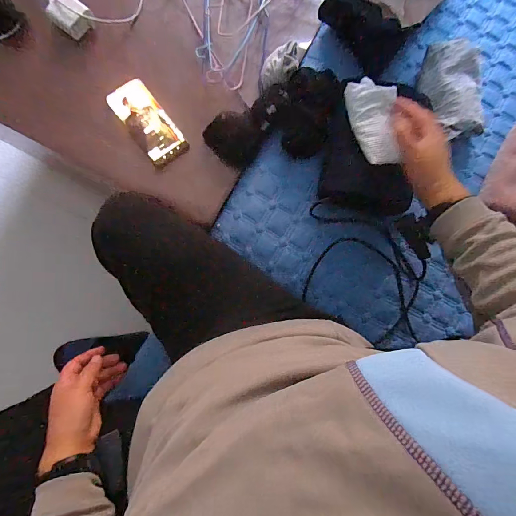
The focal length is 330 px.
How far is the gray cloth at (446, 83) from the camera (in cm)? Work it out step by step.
Edges: (447, 41), (451, 140)
Physical span across the line of sight: about 18.4 cm
Span in pixels = sqrt((451 - 447)^2 + (140 - 41)^2) = 99 px
Depth = focal length * physical span / span in pixels = 330 * 18.4 / 99 = 61.3 cm
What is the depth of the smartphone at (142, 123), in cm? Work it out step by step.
Edges: (118, 87), (175, 159)
Physical span across the line of sight: about 16.6 cm
Span in pixels = sqrt((175 - 118)^2 + (159 - 87)^2) = 92 px
Depth = focal length * physical span / span in pixels = 330 * 16.6 / 92 = 59.5 cm
